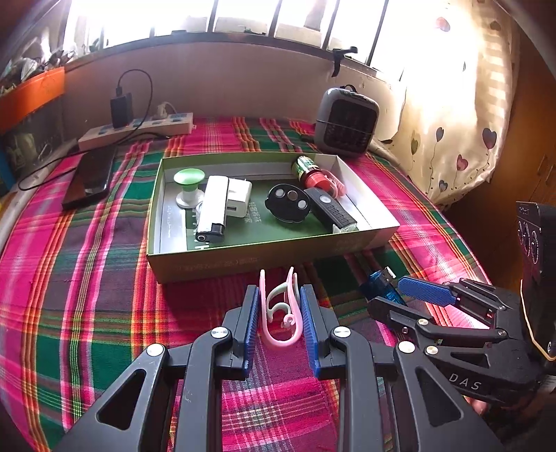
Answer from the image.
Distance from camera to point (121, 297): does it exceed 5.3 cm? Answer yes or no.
yes
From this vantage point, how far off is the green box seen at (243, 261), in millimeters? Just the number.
157
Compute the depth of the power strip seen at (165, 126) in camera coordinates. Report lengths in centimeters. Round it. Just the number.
32
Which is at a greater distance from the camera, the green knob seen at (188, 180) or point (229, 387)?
green knob seen at (188, 180)
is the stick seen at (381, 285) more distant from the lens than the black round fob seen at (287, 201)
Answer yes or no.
no
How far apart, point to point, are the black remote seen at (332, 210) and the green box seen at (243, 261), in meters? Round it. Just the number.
0.11
